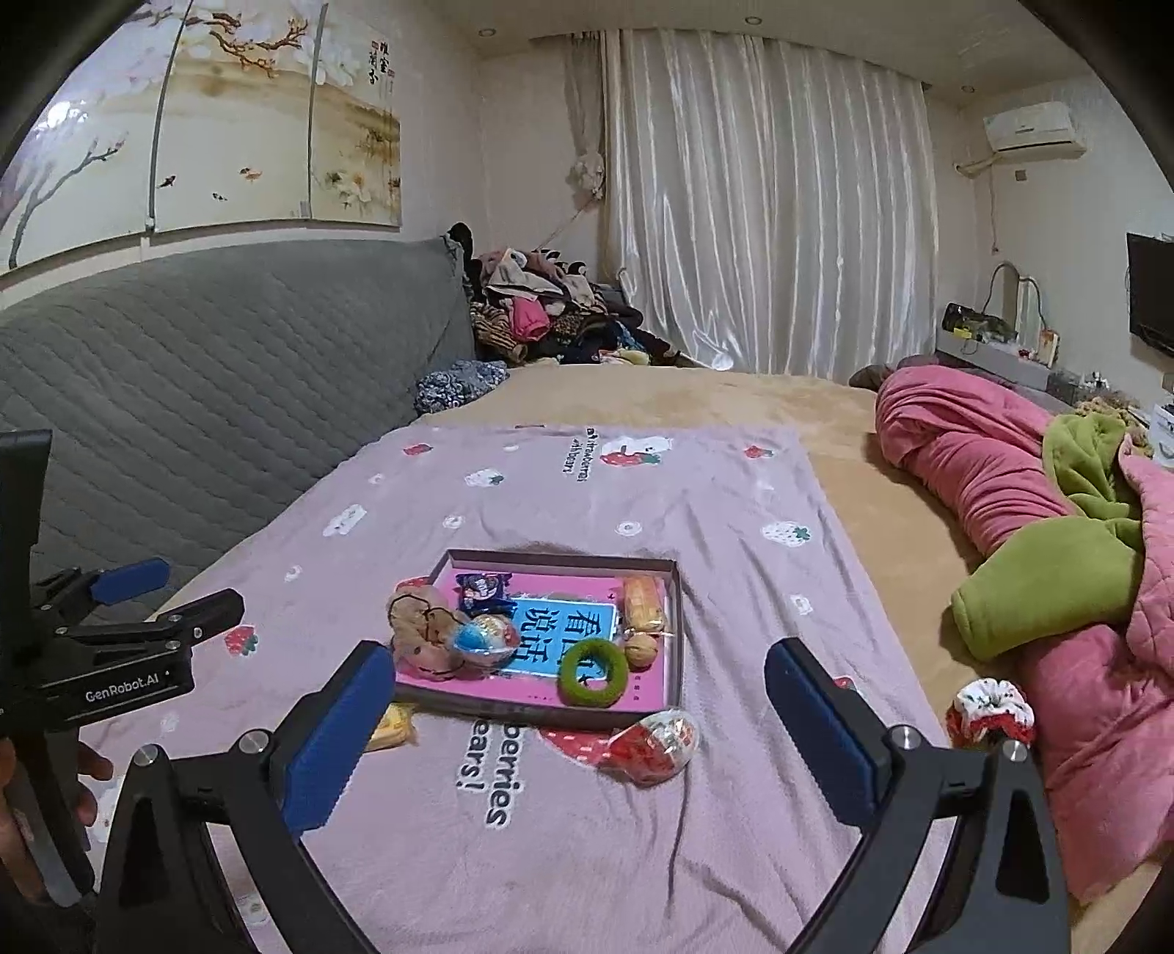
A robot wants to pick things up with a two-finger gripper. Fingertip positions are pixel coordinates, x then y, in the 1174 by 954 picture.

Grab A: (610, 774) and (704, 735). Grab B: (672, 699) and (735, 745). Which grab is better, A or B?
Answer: A

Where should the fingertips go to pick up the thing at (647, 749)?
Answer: [[606, 740], [702, 754]]

